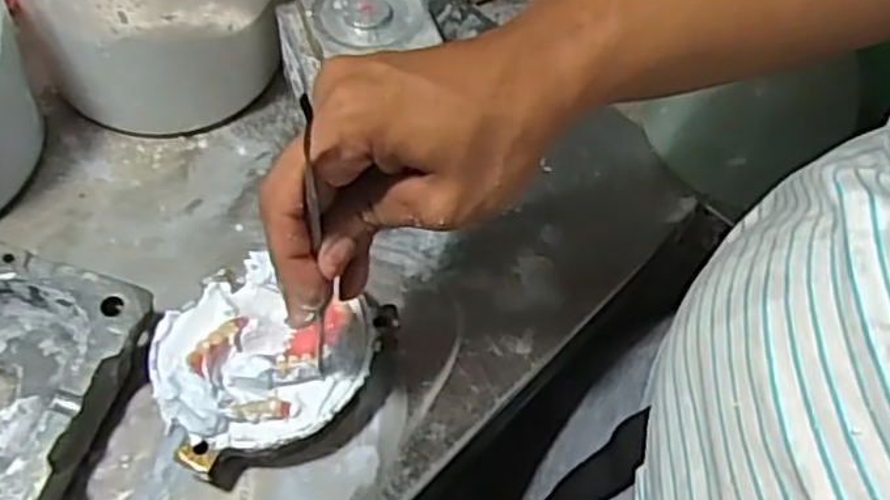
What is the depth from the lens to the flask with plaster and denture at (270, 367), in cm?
42.0
